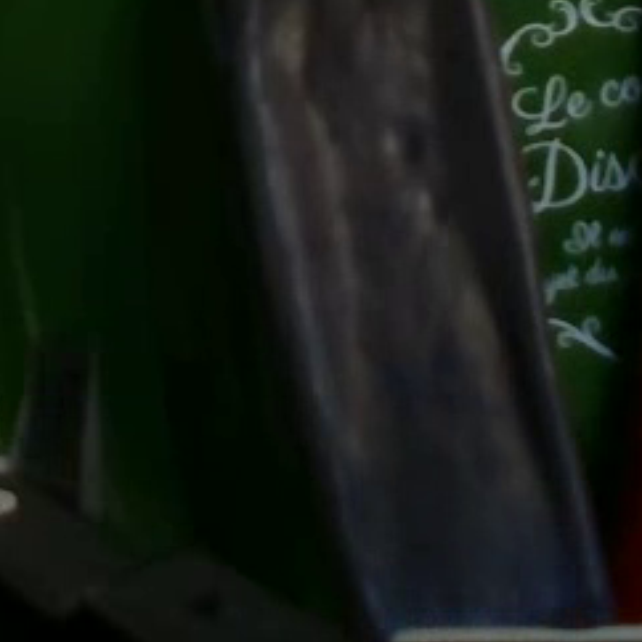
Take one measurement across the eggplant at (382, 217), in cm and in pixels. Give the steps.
Physical size ≈ 3.6 cm
Endpoints: (259, 244), (524, 188)
Size in the image = √((524 − 259)² + (244 − 188)²) = 271 px
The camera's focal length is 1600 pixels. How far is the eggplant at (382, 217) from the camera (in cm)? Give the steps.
Distance = focal length × physical size / size in the image = 1600 × 3.6 / 271 = 21.3 cm
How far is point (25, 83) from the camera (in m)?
0.245
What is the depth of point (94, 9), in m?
0.256
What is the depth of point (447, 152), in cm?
21.3
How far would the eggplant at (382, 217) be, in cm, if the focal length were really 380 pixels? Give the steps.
Distance = focal length × physical size / size in the image = 380 × 3.6 / 271 = 5.0 cm
